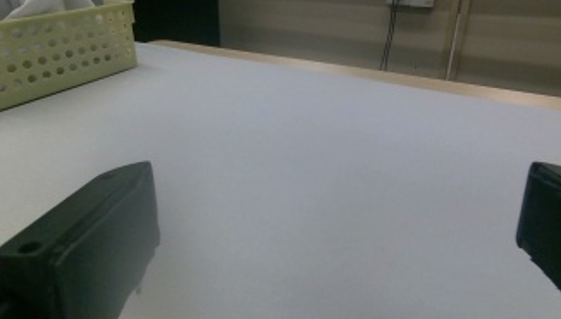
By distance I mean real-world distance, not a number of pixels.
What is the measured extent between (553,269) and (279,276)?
0.445 feet

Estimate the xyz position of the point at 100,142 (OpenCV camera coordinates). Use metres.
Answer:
(-0.153, -0.015, 0.327)

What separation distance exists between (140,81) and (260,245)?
1.057ft

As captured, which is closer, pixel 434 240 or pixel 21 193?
pixel 434 240

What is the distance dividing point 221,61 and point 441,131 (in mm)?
322

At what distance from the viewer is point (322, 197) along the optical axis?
0.824 feet

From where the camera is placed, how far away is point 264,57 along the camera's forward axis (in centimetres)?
60.2

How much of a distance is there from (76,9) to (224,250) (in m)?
0.393

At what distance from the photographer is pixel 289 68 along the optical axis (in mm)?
485

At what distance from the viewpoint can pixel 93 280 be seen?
0.064 metres

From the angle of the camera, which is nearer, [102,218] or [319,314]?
[102,218]

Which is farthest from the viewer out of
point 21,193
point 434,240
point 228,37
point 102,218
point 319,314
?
point 228,37

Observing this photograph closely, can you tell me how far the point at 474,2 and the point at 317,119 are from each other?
1.259 metres

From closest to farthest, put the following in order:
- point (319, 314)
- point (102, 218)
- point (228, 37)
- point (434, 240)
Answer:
point (102, 218)
point (319, 314)
point (434, 240)
point (228, 37)

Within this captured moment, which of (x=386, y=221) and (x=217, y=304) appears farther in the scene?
(x=386, y=221)

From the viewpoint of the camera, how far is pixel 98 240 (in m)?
0.065

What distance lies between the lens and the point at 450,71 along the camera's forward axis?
141.4 cm

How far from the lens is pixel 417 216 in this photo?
0.756 feet

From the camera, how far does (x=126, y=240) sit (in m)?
0.075

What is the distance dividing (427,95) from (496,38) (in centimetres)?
116.9

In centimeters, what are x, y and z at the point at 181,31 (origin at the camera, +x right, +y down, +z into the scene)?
(-35.4, -45.9, 135.3)

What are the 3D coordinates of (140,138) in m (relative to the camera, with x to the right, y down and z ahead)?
(-0.121, -0.018, 0.331)

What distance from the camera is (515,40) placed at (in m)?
1.282
